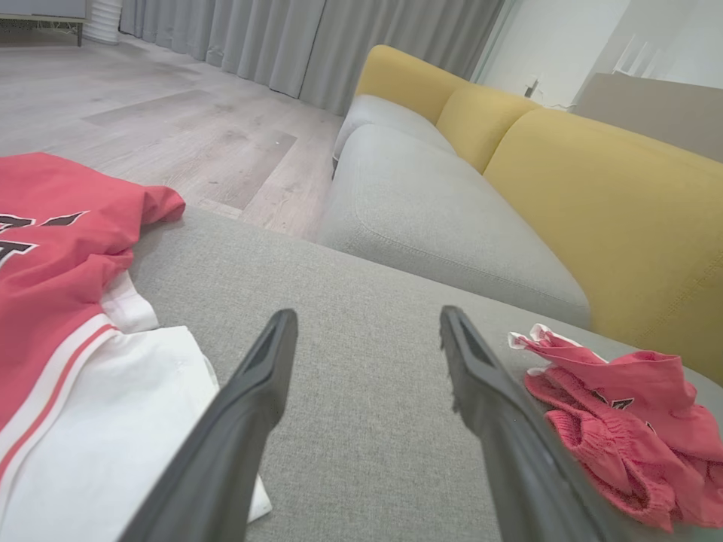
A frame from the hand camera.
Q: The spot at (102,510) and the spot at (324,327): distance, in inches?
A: 7.3
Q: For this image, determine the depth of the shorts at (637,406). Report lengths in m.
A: 0.279
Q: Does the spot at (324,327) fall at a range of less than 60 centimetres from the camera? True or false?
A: true
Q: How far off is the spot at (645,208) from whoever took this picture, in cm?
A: 78.0
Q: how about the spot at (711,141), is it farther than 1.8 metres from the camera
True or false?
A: false
